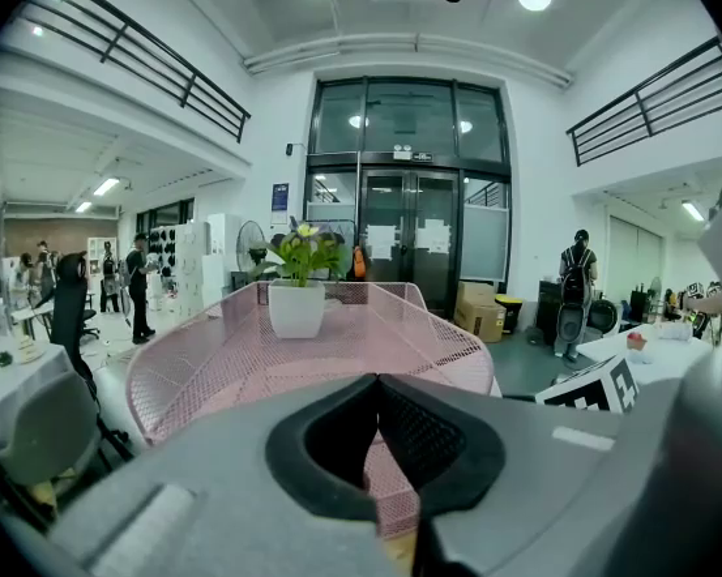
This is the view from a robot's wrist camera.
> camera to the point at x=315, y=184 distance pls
3.05 metres
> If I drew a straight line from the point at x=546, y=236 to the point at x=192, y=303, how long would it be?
6.12 metres
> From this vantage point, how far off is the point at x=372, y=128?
2.80 metres
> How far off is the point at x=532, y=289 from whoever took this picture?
2.52 metres
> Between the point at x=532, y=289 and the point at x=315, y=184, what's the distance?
3.99 metres
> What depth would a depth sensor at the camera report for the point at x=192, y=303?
2.96 metres
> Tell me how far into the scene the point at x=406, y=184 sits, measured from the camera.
2.84 metres
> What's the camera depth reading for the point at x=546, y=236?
2.34 metres
